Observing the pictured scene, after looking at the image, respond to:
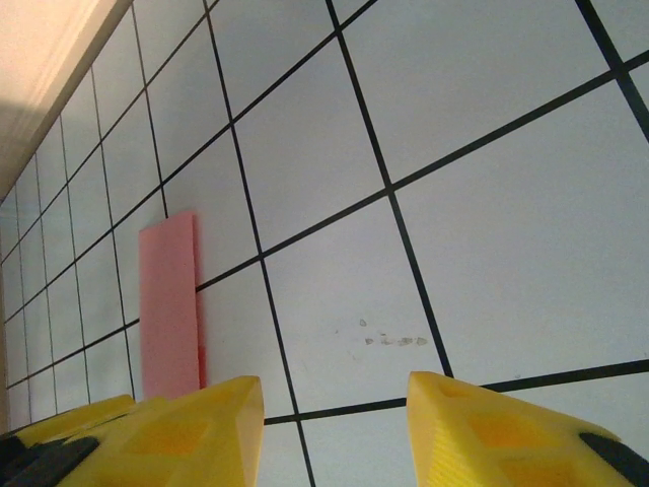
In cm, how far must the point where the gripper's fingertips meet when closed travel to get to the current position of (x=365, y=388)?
12.0

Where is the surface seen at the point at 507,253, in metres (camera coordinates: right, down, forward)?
(0.076, 0.002, 0.165)

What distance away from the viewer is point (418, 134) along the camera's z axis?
19.2 centimetres

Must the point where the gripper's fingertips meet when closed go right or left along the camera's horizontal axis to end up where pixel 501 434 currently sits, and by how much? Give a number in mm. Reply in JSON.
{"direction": "right", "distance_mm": 29}

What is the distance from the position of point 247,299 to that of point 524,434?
216mm

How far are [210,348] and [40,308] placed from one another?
1.254ft

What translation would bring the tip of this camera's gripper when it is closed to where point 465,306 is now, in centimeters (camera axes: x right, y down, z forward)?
(6.0, -0.9, 8.2)

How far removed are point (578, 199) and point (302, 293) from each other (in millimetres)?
145

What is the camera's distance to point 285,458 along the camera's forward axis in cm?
23.9

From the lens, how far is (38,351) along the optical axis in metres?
0.53

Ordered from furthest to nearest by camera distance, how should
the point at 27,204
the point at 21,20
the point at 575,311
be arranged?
the point at 27,204
the point at 21,20
the point at 575,311

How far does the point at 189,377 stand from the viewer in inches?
11.97

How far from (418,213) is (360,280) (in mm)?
46

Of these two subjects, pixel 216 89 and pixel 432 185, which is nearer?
pixel 432 185

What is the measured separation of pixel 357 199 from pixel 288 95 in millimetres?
87

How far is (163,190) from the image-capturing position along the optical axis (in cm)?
33.8

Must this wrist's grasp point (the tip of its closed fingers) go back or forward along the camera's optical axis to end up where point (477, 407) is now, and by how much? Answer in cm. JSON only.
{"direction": "back", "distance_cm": 2.2}

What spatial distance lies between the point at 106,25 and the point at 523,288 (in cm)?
48.5

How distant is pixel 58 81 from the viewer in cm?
49.9

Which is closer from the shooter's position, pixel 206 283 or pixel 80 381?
pixel 206 283

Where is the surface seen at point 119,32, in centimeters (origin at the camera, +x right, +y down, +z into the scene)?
(-20.9, -21.9, 40.4)

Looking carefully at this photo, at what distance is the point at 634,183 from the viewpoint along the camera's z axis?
0.14m

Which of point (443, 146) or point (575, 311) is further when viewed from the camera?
point (443, 146)

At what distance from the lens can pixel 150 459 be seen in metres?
0.06

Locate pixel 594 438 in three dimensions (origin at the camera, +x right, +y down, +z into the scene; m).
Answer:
(0.041, 0.029, 0.061)

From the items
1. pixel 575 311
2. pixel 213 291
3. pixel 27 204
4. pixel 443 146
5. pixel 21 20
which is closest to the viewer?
pixel 575 311

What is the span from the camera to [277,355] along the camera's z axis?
0.806 feet
